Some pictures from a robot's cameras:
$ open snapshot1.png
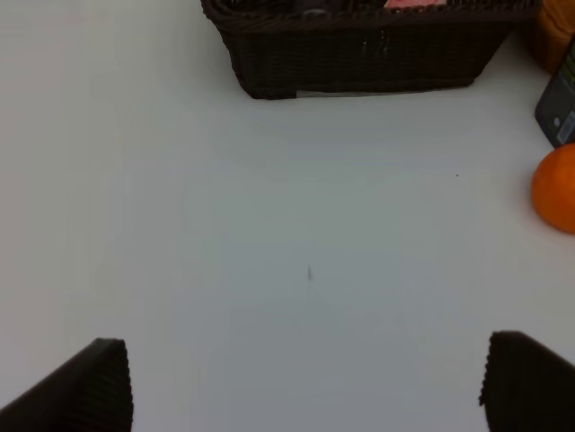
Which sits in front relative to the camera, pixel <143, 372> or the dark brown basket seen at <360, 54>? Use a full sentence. From the camera's viewpoint, the closer of pixel <143, 372> and the dark brown basket seen at <360, 54> is pixel <143, 372>.
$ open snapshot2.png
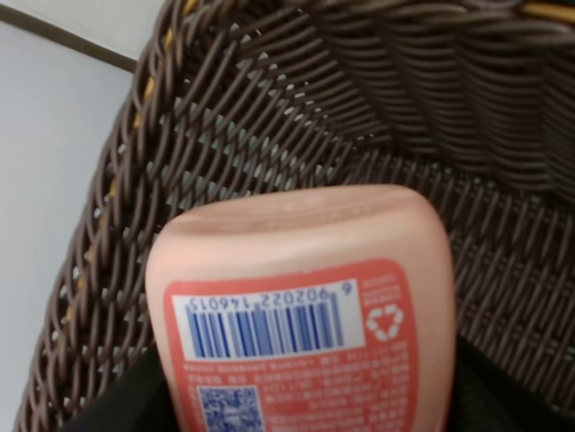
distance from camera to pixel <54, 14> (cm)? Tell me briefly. Pixel <54, 14> sits 19.6 centimetres from the camera.
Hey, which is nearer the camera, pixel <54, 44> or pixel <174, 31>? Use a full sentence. Comparing pixel <54, 44> and pixel <174, 31>, the smaller distance from the camera belongs to pixel <174, 31>.
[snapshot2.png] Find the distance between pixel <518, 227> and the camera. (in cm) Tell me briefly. Pixel <518, 227> appears at a camera distance of 20.4 centimetres.
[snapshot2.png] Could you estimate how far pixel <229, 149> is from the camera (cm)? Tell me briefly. Pixel <229, 149> is at a depth of 20.5 centimetres.
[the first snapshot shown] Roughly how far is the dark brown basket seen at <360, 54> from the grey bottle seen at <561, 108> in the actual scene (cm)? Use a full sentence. A string stretched from the dark brown basket seen at <360, 54> to the grey bottle seen at <561, 108> would measure 18.7 centimetres.
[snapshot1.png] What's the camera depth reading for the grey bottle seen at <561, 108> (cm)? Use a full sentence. The grey bottle seen at <561, 108> sits 49.2 centimetres from the camera.
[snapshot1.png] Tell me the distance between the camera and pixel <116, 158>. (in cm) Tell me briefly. Looking through the camera, pixel <116, 158> is about 48.8 centimetres away.
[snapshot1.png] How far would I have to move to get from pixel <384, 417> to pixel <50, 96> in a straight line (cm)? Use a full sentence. The vector from pixel <384, 417> to pixel <50, 96> has a length of 41.7 centimetres.
